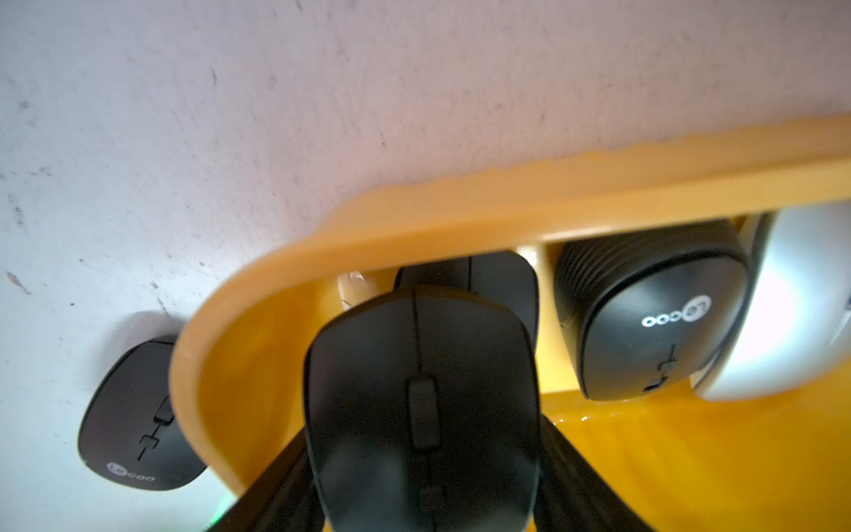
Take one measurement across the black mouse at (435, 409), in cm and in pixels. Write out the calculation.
Actual size ~ 5.7 cm
Edge pixels: (305, 409), (539, 409)
Size in pixels = 539 - 305 = 234 px
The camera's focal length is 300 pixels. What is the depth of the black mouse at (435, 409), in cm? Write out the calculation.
Distance from the camera = focal length * actual size / size in pixels = 300 * 5.7 / 234 = 7.3 cm
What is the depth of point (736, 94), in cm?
9.5
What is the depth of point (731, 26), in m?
0.09
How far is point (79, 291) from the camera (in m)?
0.13
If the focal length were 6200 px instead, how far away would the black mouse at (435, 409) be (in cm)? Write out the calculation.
Distance from the camera = focal length * actual size / size in pixels = 6200 * 5.7 / 234 = 151.0 cm
